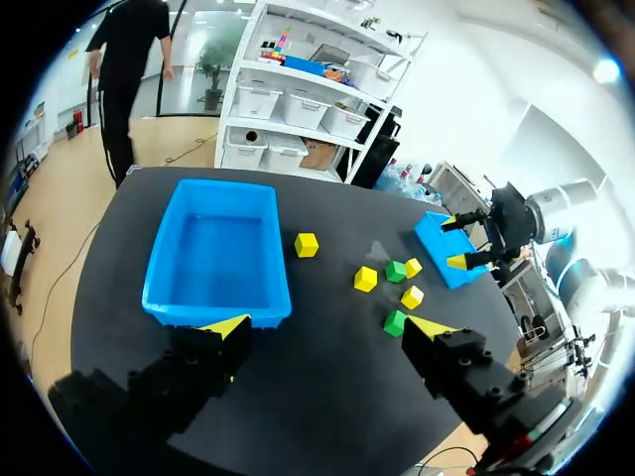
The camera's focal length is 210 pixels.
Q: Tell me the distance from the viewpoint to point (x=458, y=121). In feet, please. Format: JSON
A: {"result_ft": 6}
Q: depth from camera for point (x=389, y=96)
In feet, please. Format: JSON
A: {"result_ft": 4}
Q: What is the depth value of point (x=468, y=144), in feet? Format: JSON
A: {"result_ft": 7}
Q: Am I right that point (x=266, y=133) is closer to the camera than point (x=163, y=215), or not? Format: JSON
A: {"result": false}
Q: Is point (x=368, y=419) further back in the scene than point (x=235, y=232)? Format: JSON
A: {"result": false}
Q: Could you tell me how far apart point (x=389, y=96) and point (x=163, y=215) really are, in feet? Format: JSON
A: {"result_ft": 5}
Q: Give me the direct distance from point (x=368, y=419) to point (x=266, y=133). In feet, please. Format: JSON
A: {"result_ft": 6}
